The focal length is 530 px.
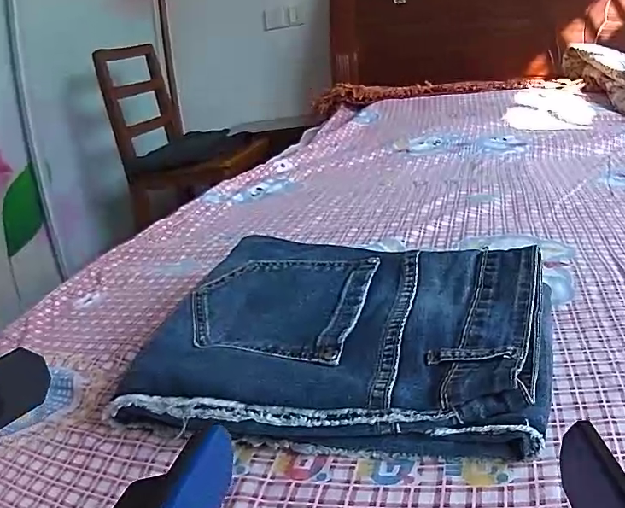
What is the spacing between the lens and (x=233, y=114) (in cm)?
221.1

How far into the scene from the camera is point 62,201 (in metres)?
1.63

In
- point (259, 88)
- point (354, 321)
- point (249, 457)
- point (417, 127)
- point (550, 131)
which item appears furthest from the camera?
point (259, 88)

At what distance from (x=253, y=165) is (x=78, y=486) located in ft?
4.74

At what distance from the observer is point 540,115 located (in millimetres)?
1167

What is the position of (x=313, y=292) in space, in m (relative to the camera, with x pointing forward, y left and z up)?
(0.396, -0.001, -0.029)

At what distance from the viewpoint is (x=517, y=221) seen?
59.4cm

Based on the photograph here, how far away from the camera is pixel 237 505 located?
0.25m

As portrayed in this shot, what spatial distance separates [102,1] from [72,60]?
0.30m

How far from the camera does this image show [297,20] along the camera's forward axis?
6.540ft

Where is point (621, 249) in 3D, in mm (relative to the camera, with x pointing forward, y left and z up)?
(479, -315, 9)

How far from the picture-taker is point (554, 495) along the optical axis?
0.715 ft

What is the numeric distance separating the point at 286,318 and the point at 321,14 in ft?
6.14

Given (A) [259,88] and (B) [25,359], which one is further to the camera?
(A) [259,88]

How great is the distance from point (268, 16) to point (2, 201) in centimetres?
125.2

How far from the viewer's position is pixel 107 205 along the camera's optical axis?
1834 mm

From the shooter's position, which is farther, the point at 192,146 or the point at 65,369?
the point at 192,146

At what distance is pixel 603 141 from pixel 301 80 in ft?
4.58

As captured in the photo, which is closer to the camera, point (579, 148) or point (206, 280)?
point (206, 280)

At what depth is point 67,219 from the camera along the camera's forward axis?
5.424 feet

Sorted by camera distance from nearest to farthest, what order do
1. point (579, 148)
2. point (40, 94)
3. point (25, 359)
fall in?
1. point (25, 359)
2. point (579, 148)
3. point (40, 94)

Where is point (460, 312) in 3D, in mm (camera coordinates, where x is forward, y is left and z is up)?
(354, -102, -40)

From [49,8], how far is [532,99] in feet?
5.11
